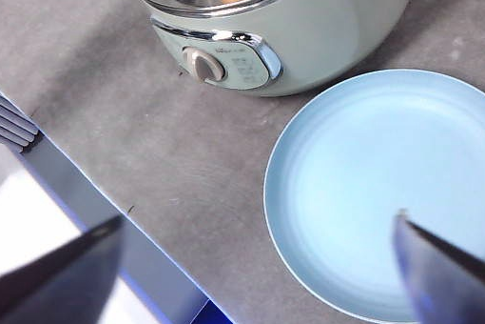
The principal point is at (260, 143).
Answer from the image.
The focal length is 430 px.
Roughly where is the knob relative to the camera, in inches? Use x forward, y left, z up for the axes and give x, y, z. 14.0, 1.9, 2.5
